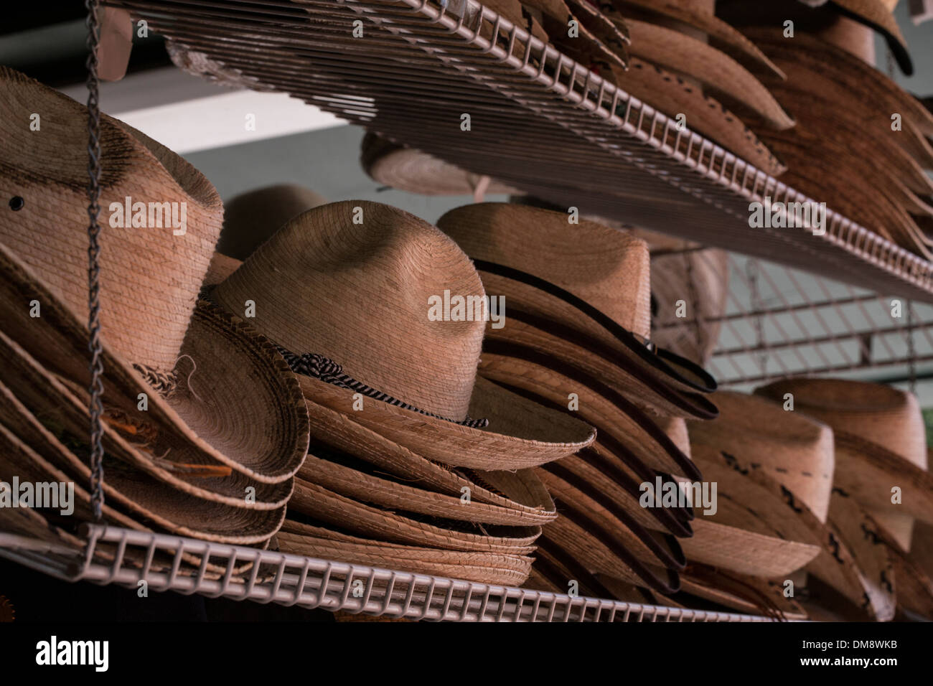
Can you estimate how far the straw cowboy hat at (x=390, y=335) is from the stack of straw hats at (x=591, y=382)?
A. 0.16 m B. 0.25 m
B
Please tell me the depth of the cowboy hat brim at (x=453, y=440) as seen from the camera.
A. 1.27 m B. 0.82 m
A
